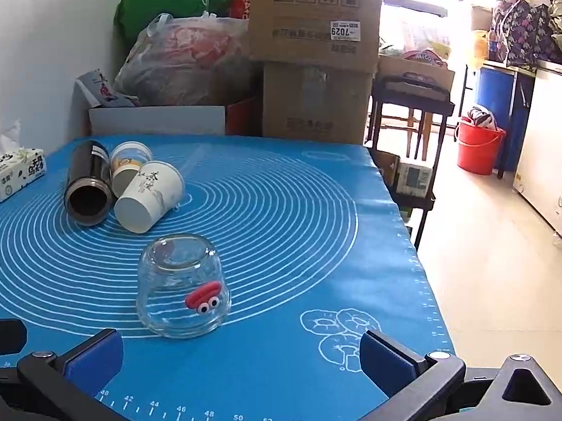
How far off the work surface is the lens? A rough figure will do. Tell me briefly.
The camera is at 22cm.

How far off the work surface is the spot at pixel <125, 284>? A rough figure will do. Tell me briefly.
Its height is 0cm.

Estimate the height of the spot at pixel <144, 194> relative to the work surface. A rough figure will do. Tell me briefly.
Its height is 5cm.

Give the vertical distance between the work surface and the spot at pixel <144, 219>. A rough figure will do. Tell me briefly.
It's 2cm up.

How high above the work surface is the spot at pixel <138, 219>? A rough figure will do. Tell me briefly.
It's 2cm up.

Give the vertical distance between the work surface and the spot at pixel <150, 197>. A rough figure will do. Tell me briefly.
Its height is 4cm.

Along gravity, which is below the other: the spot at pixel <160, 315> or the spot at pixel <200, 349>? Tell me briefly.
It's the spot at pixel <200, 349>.

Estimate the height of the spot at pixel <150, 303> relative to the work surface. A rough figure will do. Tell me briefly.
It's 3cm up.

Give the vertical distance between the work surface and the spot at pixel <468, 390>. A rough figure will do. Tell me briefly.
Its height is 14cm.

